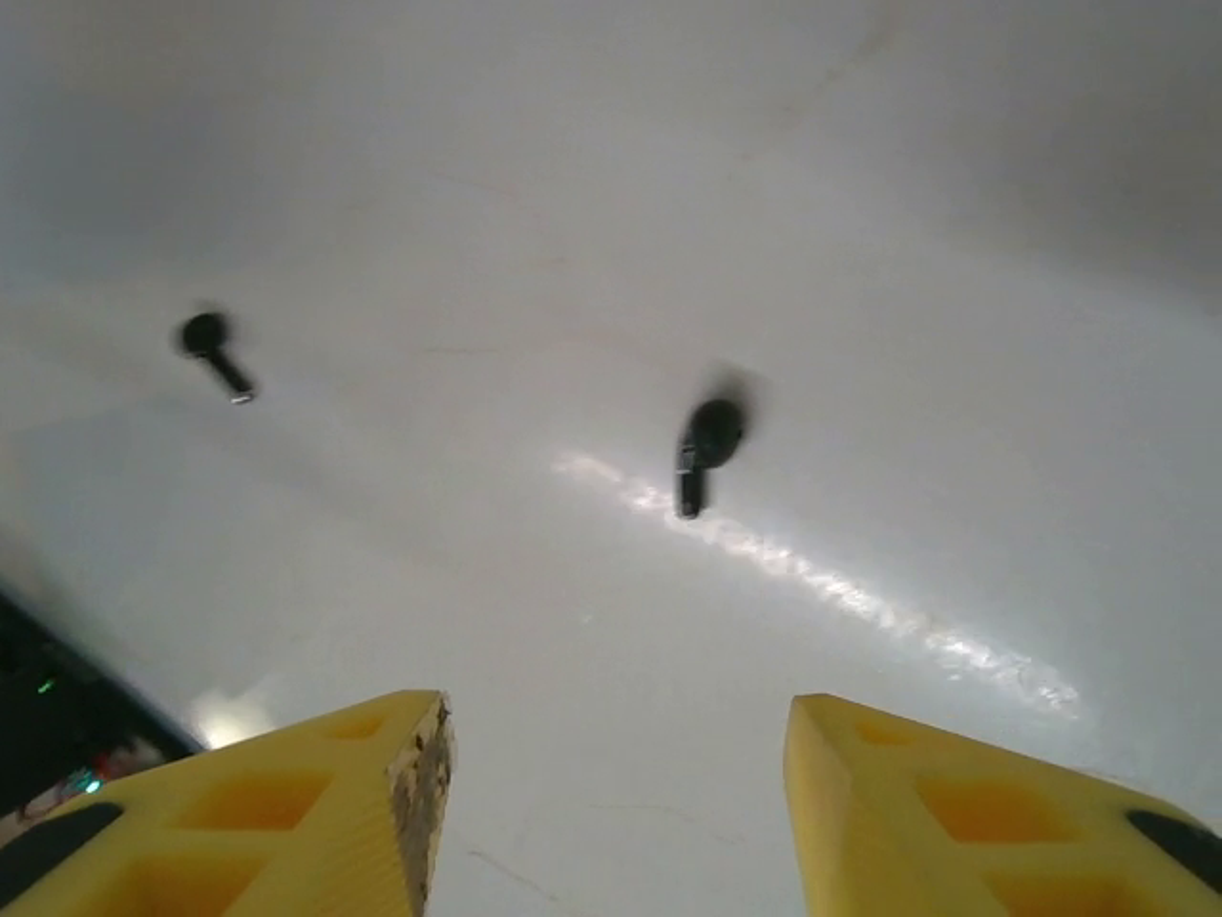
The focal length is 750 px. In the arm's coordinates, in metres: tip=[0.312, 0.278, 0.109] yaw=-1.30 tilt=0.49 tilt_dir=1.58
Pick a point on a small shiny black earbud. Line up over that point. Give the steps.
Small shiny black earbud: pixel (715, 430)
Where the gripper would land: (804, 487)
Offset right in the image ≈ -0.019 m
Offset up in the image ≈ 0.014 m
Image right, in the arm's axes = (cos(yaw), sin(yaw)) = (cos(-1.30), sin(-1.30)) = (0.267, -0.964)
Image up, in the arm's axes = (-sin(yaw), cos(yaw)) = (0.964, 0.267)
Move = offset right · image right + offset up · image up = -0.019 · (0.267, -0.964) + 0.014 · (0.964, 0.267) = (0.008, 0.022) m
New position = tip + move = (0.312, 0.278) + (0.008, 0.022) = (0.320, 0.300) m
Distance to move = √(0.008² + 0.022²) = 0.023 m
Already lined up (within 0.02 m)? 0.023 ≥ 0.02, so no
